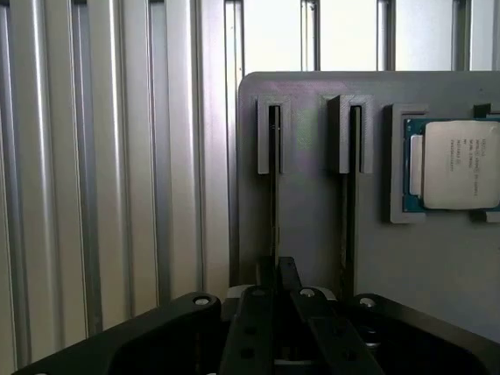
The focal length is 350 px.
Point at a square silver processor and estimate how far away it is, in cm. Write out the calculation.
Pixel: (462, 156)
Opposite edges: (462, 120), (462, 208)
Span in pixels = 208 - 120 = 88 px
Physical span ~ 4.2 cm
Depth = focal length * physical span / span in pixels = 350 * 4.2 / 88 = 16.7 cm
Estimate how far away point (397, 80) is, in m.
0.172
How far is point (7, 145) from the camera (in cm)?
18.2
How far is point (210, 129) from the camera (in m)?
0.181
